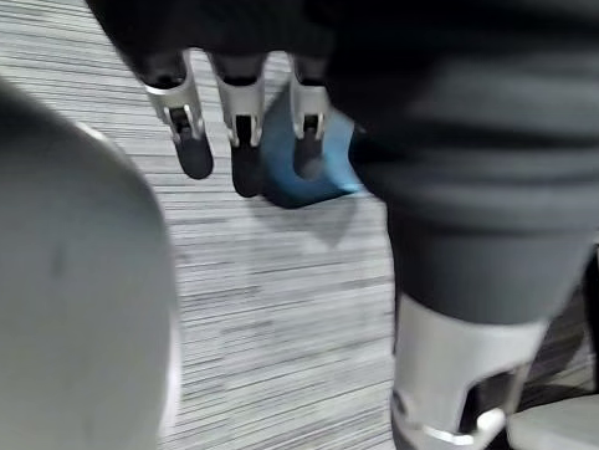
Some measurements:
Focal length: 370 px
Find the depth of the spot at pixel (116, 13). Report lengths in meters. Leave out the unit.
0.075
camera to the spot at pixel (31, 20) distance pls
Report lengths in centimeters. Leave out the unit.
54.1
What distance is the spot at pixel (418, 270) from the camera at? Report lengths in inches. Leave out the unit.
2.7
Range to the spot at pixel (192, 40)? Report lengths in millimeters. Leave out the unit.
83
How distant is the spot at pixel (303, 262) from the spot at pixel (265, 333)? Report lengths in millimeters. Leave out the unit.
149
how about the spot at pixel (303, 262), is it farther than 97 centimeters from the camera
No
